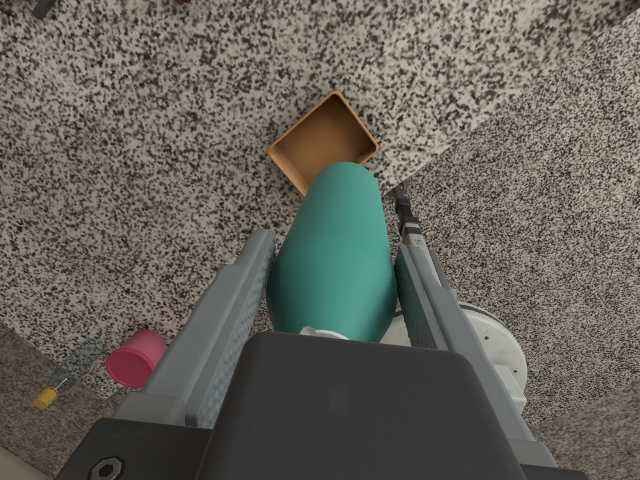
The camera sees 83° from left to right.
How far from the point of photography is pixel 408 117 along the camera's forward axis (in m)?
0.573

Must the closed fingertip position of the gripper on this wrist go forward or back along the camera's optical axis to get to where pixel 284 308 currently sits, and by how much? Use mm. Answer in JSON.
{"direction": "back", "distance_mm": 41}

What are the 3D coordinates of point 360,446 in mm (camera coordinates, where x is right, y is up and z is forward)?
(4, -20, 35)

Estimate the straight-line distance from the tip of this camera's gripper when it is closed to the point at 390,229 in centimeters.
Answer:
134.4

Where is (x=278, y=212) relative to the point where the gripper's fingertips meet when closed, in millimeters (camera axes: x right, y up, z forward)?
(-81, 56, 480)

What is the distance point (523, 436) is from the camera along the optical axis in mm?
76

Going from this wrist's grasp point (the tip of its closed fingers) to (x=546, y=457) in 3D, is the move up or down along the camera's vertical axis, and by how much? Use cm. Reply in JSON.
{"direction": "down", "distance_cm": 3.6}

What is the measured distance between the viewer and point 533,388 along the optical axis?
177.3 cm

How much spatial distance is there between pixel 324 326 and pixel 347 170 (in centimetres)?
15.3

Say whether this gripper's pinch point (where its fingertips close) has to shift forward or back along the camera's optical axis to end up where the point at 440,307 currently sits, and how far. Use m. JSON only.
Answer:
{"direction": "back", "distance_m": 0.051}

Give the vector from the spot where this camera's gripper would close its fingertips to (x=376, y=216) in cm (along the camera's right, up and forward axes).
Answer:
(2.2, 1.9, 1.9)

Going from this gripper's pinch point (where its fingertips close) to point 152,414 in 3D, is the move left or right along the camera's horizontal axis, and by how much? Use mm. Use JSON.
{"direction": "left", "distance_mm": 39}

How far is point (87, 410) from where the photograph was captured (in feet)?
6.557

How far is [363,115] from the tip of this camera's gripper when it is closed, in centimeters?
46.0

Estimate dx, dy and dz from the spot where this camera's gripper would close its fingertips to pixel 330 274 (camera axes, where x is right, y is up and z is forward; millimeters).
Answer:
(-3, -6, -40)

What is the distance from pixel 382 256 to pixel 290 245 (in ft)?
0.124

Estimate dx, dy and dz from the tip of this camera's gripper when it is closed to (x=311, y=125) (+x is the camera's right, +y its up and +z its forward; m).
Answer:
(-0.021, 0.190, 0.414)

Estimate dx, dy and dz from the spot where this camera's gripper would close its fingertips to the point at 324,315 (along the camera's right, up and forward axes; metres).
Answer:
(-0.006, -0.018, -0.051)

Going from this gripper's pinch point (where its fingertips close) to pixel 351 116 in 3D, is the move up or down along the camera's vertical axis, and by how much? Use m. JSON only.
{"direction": "up", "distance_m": 0.202}

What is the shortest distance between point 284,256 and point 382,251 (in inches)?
1.62
